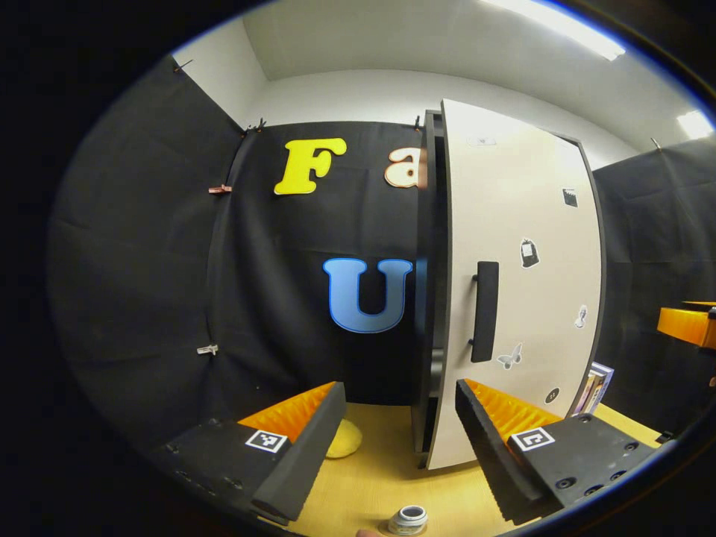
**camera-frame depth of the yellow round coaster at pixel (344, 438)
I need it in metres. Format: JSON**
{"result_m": 0.487}

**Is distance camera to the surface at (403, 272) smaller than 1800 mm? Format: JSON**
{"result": true}

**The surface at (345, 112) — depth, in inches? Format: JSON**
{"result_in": 37.7}

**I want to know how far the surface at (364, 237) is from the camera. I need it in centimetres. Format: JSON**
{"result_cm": 89.4}

